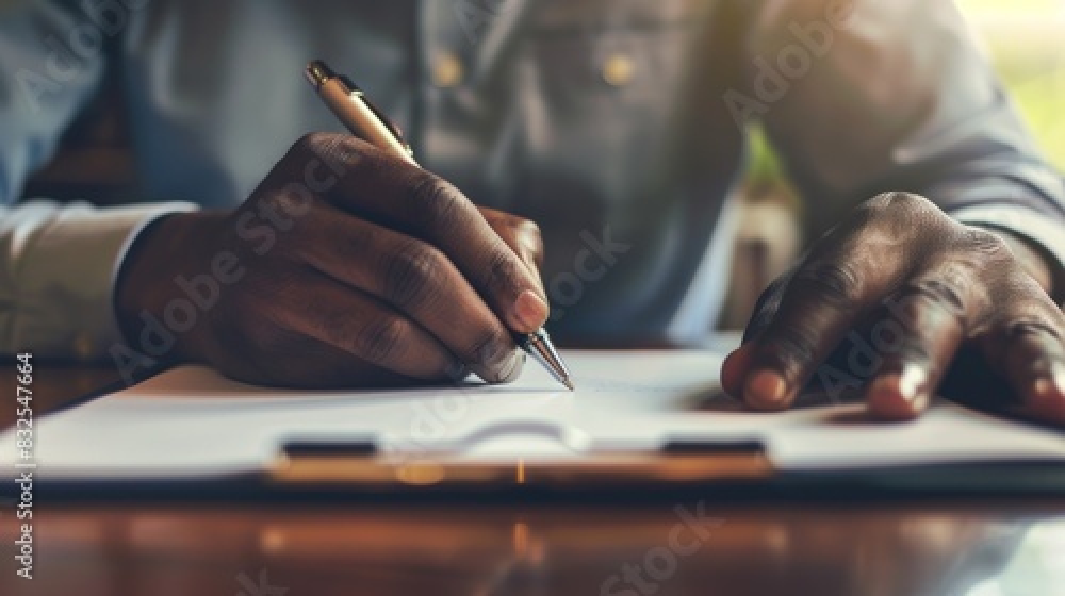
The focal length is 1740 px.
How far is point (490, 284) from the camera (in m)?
0.510
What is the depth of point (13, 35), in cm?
83.2
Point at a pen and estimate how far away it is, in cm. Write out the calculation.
Pixel: (395, 141)
Opposite edges: (318, 60), (569, 388)
Size in the image = √((569 - 318)² + (388 - 60)²) = 413 px
True size ≈ 13.4 cm
Distance = focal length · true size / size in the image = 1740 · 13.4 / 413 = 56.5 cm
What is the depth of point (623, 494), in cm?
41.7
